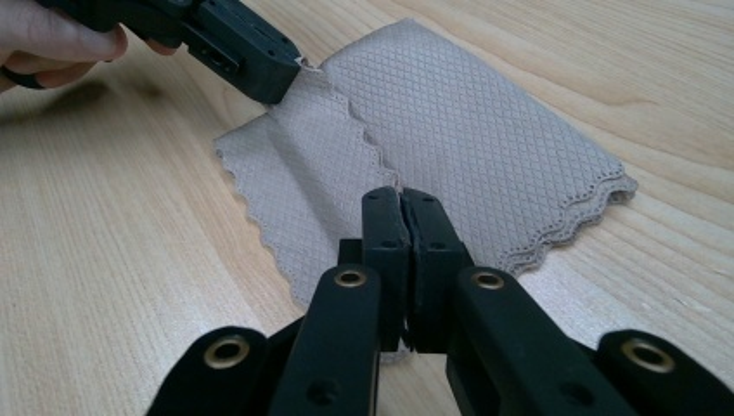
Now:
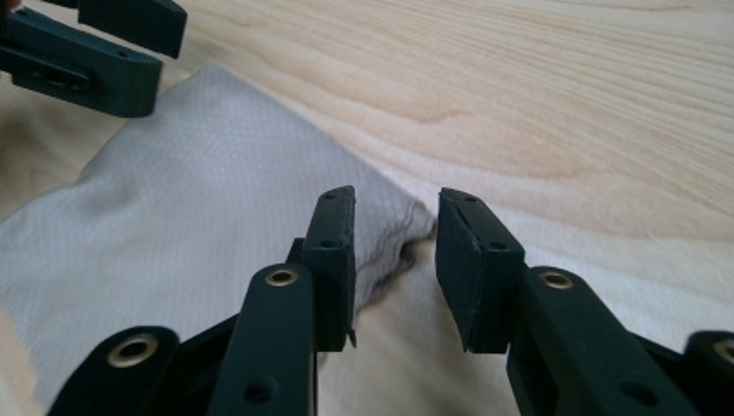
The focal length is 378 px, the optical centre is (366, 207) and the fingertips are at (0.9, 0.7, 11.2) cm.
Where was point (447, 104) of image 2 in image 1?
[632, 92]
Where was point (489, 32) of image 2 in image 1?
[676, 33]
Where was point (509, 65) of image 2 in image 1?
[699, 65]
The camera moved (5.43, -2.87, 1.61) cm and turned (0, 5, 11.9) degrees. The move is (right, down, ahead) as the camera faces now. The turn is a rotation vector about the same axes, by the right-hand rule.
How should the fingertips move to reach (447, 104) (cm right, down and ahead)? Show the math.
In image 1: (632, 92)
Lens distortion: small
Corrected for the turn = (632, 92) rotated by (0, -5, -11.9) degrees = (558, 52)
Disparity in x = 558 - 447 = 111 px
Pixels from centre = 558 - 366 = 192 px
Depth = (focal length × move right - pixels from centre × move ahead) / disparity = (378 × 5.43 - 192 × 1.61) / 111 = (2052.54 - 309.12) / 111 = 1743.42 / 111 = 15.7 cm
Right of the camera = (x - centre x) × depth / focal length = (447 - 366) × 15.7 / 378 = 3.4 cm
Down from the camera = (y - centre y) × depth / focal length = (104 - 207) × 15.7 / 378 = -4.3 cm
From the fingertips = (right, down, depth) - fingertips = (3.4, -4.3, 15.7) - (0.9, 0.7, 11.2) = (2.5, -5.0, 4.5) cm
Between the fingers? no
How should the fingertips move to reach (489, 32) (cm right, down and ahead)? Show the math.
In image 1: (676, 33)
Lens distortion: small
Corrected for the turn = (676, 33) rotated by (0, -5, -11.9) degrees = (586, -10)
Disparity in x = 586 - 489 = 97 px
Pixels from centre = 586 - 366 = 220 px
Depth = (focal length × move right - pixels from centre × move ahead) / disparity = (378 × 5.43 - 220 × 1.61) / 97 = (2052.54 - 354.2) / 97 = 1698.34 / 97 = 17.5 cm
Right of the camera = (x - centre x) × depth / focal length = (489 - 366) × 17.5 / 378 = 5.7 cm
Down from the camera = (y - centre y) × depth / focal length = (32 - 207) × 17.5 / 378 = -8.1 cm
From the fingertips = (right, down, depth) - fingertips = (5.7, -8.1, 17.5) - (0.9, 0.7, 11.2) = (4.8, -8.8, 6.3) cm
Between the fingers? no
